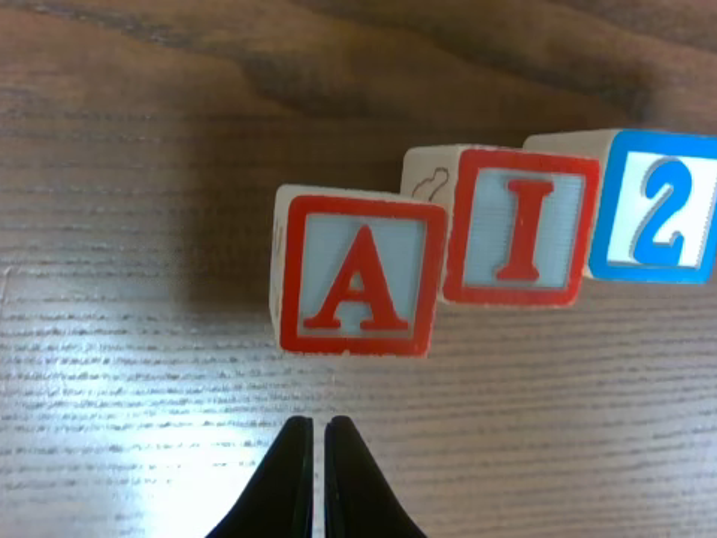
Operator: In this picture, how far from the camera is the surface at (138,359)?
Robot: 0.112 m
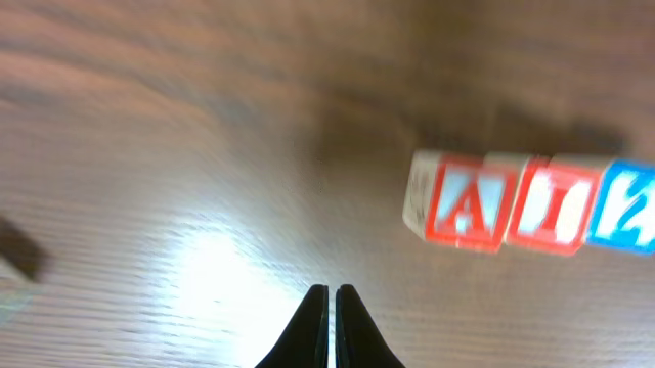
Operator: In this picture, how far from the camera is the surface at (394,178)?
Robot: 0.142 m
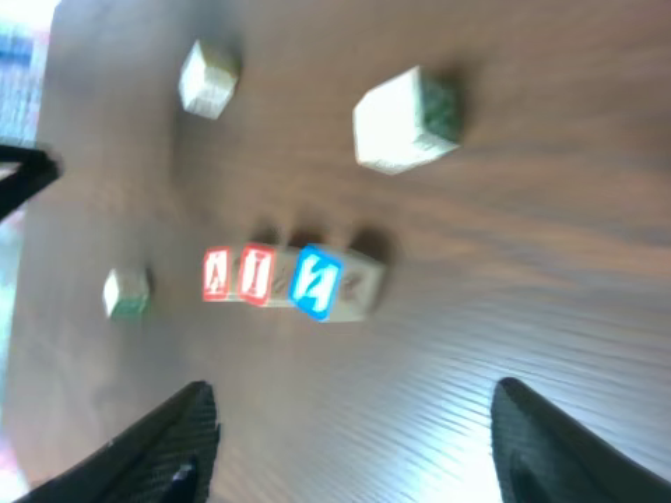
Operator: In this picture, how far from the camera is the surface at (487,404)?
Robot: 0.187 m
